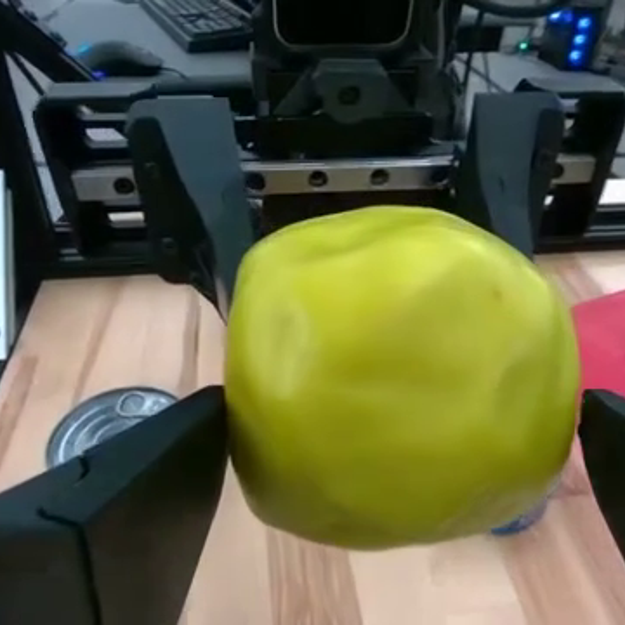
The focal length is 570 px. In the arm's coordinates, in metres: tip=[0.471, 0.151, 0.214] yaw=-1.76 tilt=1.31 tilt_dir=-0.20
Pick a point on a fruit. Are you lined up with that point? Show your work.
Fruit: at (405, 361)
Where the gripper would land if lowered vertically: (408, 410)
Offset right in the picture ≈ -0.004 m
Offset up in the picture ≈ -0.012 m (measured in the arm's xy plane; from this camera angle, the point appears above the landing spot)
Picture right, in the arm's axes = (cos(yaw), sin(yaw)) = (cos(-1.76), sin(-1.76)) = (-0.188, -0.982)
Picture up, in the arm's axes = (-sin(yaw), cos(yaw)) = (0.982, -0.188)
Move = offset right × picture right + offset up × picture up = -0.004 × (-0.188, -0.982) + (-0.012) × (0.982, -0.188) = (-0.011, 0.006) m
New position = tip + move = (0.471, 0.151) + (-0.011, 0.006) = (0.460, 0.157) m
Length of the move = √((-0.011)² + 0.006²) = 0.013 m
Lined up (within 0.02 m)? 0.013 < 0.02, so yes
